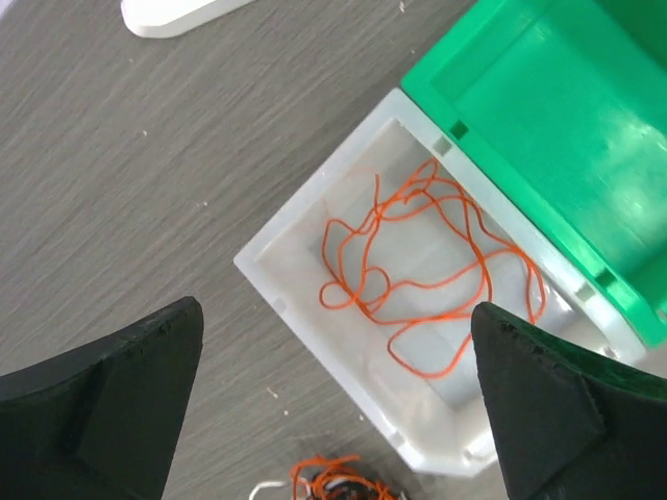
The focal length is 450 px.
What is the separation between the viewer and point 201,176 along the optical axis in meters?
0.327

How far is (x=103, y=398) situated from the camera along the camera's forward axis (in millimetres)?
89

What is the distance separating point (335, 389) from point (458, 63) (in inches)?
8.61

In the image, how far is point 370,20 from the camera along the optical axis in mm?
282

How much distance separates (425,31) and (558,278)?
171mm

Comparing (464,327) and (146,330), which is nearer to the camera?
(146,330)

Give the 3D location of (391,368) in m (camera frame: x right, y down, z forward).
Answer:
(0.034, 0.069, 0.263)

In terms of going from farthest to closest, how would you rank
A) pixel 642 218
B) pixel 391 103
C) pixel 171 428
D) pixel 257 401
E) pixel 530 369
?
pixel 257 401 > pixel 642 218 > pixel 391 103 > pixel 171 428 > pixel 530 369

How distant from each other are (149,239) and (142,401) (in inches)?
10.32

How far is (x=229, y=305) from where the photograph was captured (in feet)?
1.083

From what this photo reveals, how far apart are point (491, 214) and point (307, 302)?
4.13 inches

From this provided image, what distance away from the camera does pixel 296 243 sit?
0.838 feet

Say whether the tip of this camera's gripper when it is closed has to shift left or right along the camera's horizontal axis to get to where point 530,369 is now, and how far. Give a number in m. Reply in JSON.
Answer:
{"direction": "right", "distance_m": 0.044}

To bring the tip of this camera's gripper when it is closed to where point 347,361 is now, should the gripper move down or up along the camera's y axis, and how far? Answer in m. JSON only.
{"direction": "down", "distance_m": 0.038}

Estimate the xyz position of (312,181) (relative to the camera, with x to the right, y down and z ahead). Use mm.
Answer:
(-10, -33, 221)

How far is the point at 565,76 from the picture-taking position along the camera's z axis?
251 mm

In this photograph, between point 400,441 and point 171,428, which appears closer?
point 171,428

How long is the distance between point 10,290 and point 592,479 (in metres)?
0.453

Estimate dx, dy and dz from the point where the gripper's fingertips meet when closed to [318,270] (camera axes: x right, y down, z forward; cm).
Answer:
(-1.0, -0.6, 13.1)

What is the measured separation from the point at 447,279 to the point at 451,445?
96mm

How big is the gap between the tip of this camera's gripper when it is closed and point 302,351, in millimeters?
177

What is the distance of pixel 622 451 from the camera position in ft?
0.223

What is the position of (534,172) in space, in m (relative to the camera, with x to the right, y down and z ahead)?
(0.117, -0.045, 0.259)

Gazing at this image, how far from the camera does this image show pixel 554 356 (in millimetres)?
92

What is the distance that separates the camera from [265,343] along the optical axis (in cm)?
32.5

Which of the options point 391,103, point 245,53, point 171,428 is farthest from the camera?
point 245,53

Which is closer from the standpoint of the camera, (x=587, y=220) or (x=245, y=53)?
(x=587, y=220)
